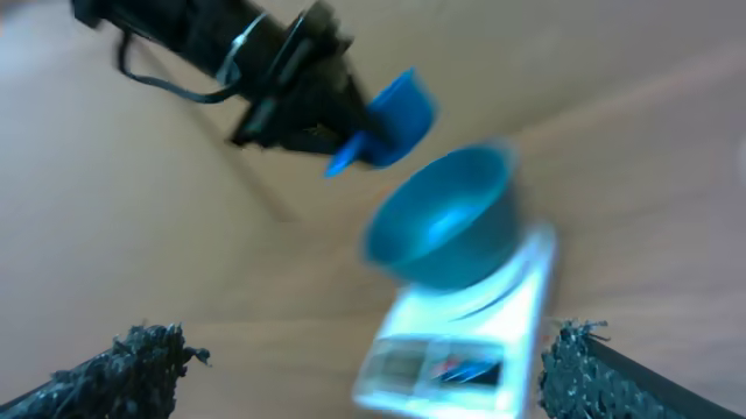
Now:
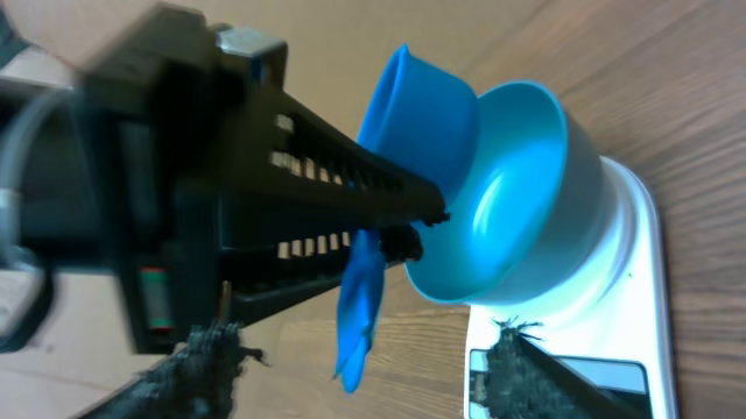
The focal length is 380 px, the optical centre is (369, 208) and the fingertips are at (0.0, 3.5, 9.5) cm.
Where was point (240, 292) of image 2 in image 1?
[290, 129]
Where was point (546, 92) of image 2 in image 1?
[499, 155]
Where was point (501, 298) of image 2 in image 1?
[419, 276]
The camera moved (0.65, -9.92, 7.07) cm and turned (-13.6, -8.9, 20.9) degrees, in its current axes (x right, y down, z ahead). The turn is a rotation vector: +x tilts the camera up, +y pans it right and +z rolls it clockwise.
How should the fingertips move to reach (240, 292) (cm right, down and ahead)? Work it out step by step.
Same point in image 1: (290, 129)
Lens distortion: small
With the camera's turn undone = (290, 129) rotated by (13.6, 8.9, -20.9) degrees = (305, 59)
Shift in y = 59 - 292 = -233 px
Pixels from centre = 59 - 208 = -149 px
Depth = (focal length × move down - pixels from centre × move ahead) / shift = (380 × (-9.92) - (-149) × 7.07) / (-233) = (-3769.6 - (-1053.43)) / (-233) = -2716.17 / (-233) = 11.7 cm
Right of the camera = (x - centre x) × depth / focal length = (240 - 369) × 11.7 / 380 = -4.0 cm
Down from the camera = (y - centre y) × depth / focal length = (292 - 208) × 11.7 / 380 = 2.6 cm
Offset = (right, down, depth) - fingertips = (-4.0, 2.6, 11.7) - (0.0, 3.5, 9.5) = (-4.0, -0.9, 2.2) cm
Between the fingers? no
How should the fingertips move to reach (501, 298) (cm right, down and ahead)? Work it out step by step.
Same point in image 1: (419, 276)
Lens distortion: small
With the camera's turn undone = (419, 276) rotated by (13.6, 8.9, -20.9) degrees = (484, 154)
Shift in y = 154 - 298 = -144 px
Pixels from centre = 154 - 208 = -54 px
Depth = (focal length × move down - pixels from centre × move ahead) / shift = (380 × (-9.92) - (-54) × 7.07) / (-144) = (-3769.6 - (-381.78)) / (-144) = -3387.82 / (-144) = 23.5 cm
Right of the camera = (x - centre x) × depth / focal length = (501 - 369) × 23.5 / 380 = 8.2 cm
Down from the camera = (y - centre y) × depth / focal length = (298 - 208) × 23.5 / 380 = 5.6 cm
Offset = (right, down, depth) - fingertips = (8.2, 5.6, 23.5) - (0.0, 3.5, 9.5) = (8.2, 2.1, 14.0) cm
Between the fingers? no
